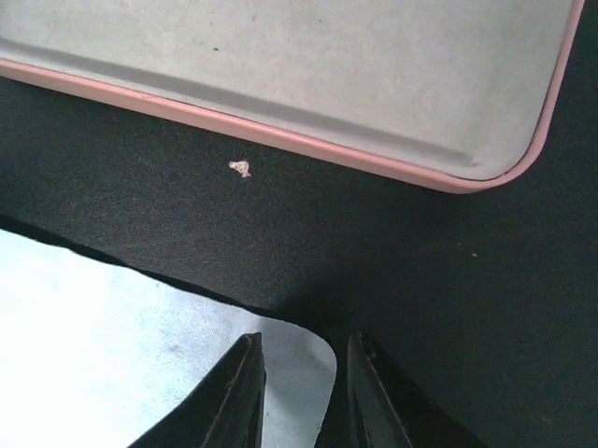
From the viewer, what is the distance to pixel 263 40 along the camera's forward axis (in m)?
0.10

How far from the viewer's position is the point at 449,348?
95 mm

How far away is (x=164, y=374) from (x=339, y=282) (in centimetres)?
5.6

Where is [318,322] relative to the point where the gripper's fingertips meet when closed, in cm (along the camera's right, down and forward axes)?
(0.3, -0.7, 0.4)

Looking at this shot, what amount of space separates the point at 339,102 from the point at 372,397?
0.07 metres

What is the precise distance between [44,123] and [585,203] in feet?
0.51

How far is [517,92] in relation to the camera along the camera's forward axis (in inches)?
3.63

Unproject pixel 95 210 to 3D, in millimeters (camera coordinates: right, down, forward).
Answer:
(-59, -4, 108)

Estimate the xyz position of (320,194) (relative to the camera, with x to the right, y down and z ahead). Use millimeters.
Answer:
(7, -8, 100)

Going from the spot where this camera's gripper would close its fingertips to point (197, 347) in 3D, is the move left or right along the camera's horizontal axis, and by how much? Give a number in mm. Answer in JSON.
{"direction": "left", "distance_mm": 30}

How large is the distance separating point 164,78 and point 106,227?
1.83 inches

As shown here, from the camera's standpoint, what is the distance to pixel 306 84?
0.330ft

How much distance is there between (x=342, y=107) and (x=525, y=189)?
2.06 inches

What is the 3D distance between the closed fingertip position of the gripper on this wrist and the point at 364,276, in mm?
25

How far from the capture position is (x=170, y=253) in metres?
0.10

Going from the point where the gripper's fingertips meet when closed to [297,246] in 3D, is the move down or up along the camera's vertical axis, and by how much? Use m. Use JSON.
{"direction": "up", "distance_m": 0.027}

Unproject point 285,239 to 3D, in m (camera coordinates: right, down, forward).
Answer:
(-0.003, 0.004, 0.101)

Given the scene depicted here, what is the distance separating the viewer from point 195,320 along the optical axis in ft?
0.34

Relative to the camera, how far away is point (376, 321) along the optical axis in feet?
0.32

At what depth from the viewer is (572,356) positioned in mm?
91

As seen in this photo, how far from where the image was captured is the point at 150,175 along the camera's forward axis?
106 millimetres
